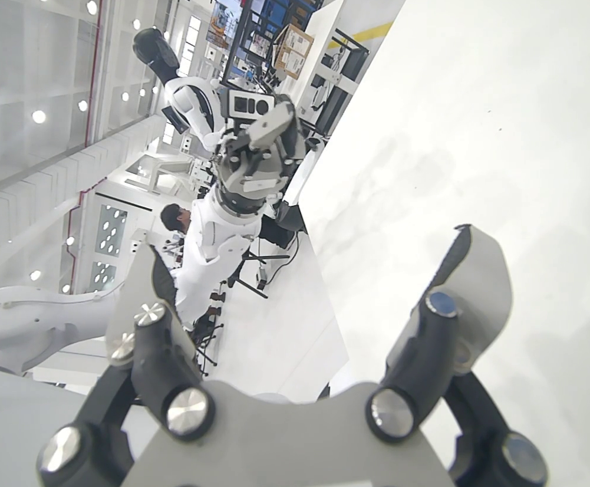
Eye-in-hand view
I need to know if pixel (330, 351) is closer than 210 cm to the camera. Yes.
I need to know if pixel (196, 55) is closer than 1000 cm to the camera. Yes.
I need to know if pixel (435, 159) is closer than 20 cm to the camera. No.
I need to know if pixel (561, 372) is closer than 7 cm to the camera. No.
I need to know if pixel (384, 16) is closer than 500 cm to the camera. Yes.
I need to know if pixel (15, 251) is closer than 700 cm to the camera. Yes.
